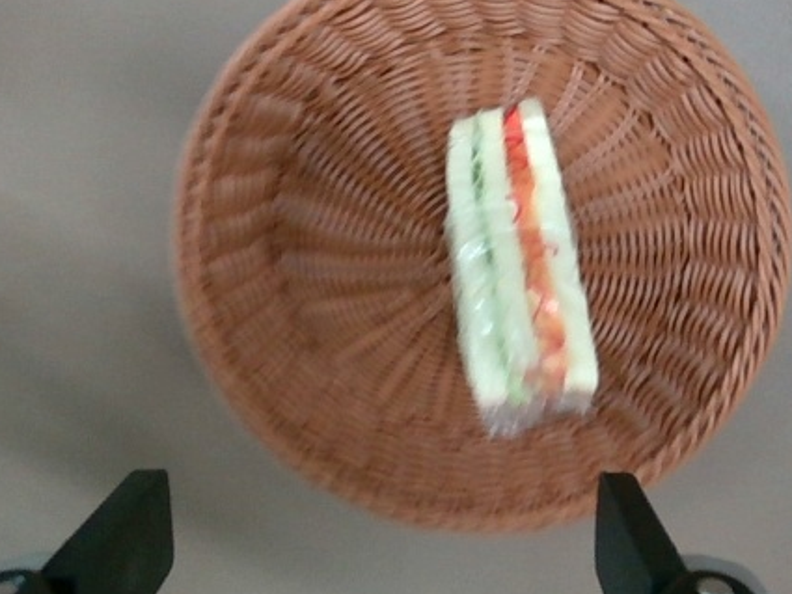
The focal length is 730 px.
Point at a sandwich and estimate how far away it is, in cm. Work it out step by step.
Location: (520, 261)
Opposite edges: (453, 279), (575, 257)
Apparent size = √((575 − 453)² + (279 − 257)²) = 124 px
Physical size ≈ 5.2 cm
Distance = focal length × physical size ÷ apparent size = 730 × 5.2 ÷ 124 = 30.6 cm
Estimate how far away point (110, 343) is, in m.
0.433
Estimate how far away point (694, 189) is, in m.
0.361
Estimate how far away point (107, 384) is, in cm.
44.1
